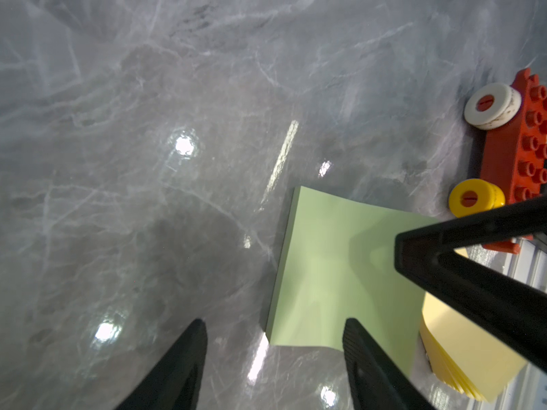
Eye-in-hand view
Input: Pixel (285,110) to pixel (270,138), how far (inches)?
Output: 0.7 inches
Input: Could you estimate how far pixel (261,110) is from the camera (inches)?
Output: 4.8 inches
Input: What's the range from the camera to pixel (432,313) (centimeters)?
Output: 15.5 centimeters
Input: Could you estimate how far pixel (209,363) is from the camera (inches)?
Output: 4.6 inches
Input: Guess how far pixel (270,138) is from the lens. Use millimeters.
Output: 123 millimeters
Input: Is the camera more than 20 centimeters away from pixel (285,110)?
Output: no
